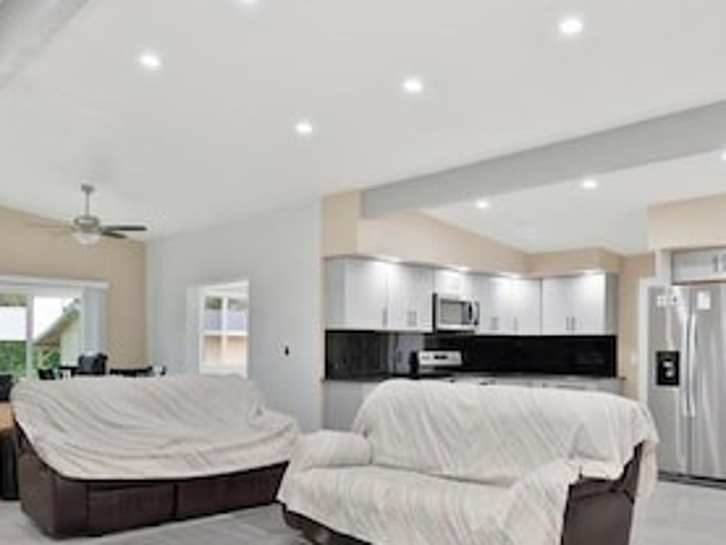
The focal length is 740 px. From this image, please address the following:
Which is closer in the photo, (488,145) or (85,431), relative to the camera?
(85,431)

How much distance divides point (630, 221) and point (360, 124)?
3.03m

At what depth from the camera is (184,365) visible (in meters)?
9.73

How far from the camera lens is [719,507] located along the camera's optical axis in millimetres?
5134

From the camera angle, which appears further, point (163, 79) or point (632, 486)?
point (163, 79)

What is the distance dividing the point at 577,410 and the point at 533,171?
9.23 ft

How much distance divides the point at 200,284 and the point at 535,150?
4906 millimetres

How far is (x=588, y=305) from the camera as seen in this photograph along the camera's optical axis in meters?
8.10

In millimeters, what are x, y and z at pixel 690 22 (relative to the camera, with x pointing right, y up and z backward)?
(1640, 1232, -3779)

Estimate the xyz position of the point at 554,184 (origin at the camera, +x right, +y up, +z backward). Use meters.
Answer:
(1.54, 0.68, -5.98)

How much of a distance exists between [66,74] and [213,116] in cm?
106

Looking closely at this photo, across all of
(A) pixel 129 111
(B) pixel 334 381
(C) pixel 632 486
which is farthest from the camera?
(B) pixel 334 381

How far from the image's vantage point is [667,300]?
635 cm

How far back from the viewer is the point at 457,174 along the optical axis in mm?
6609

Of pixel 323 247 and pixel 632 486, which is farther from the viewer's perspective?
pixel 323 247

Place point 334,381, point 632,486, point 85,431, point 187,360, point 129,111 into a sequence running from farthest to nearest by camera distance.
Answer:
1. point 187,360
2. point 334,381
3. point 129,111
4. point 85,431
5. point 632,486

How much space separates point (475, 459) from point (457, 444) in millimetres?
150

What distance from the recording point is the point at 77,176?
7.81 metres

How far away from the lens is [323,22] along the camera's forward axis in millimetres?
4191

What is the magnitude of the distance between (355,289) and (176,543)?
3636 millimetres

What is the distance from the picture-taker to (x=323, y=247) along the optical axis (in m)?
7.52

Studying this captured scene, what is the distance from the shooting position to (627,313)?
26.7 feet

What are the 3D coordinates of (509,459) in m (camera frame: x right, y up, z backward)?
(0.76, -0.98, -3.75)
